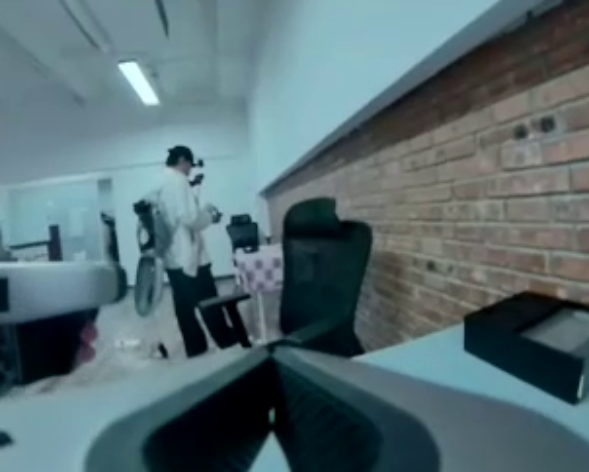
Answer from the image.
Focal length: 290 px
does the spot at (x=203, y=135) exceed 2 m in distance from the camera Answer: Yes
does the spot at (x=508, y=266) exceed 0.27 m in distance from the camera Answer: Yes
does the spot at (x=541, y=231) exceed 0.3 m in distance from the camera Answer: Yes
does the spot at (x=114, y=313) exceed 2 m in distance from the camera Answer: Yes
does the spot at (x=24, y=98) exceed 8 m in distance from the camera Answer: No
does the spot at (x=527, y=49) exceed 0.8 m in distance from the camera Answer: No
